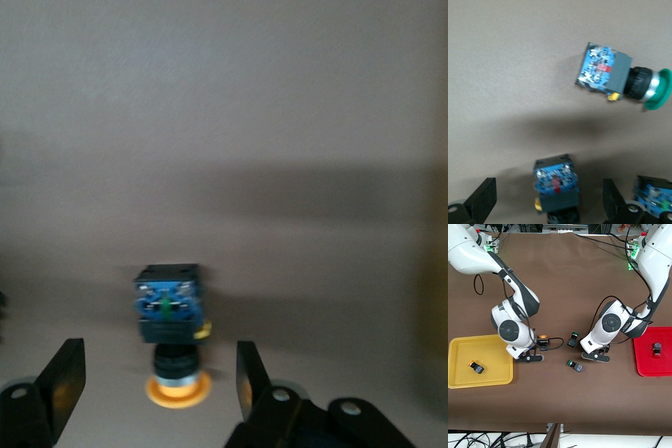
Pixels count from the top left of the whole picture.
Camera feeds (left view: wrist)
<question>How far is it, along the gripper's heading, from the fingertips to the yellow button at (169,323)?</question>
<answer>1.3 in</answer>
